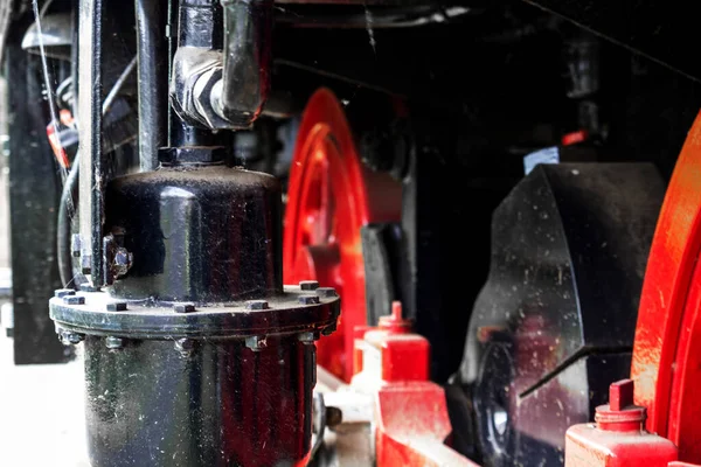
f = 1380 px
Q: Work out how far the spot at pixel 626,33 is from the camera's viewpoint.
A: 2.16 m.
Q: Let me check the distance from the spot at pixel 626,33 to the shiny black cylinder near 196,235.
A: 0.78 m.
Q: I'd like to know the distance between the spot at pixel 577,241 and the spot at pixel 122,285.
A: 0.82 m.
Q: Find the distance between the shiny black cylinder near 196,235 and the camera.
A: 1.85 m.
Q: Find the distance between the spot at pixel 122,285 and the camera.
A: 1.89 m.
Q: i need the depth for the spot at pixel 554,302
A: 2.36 m.
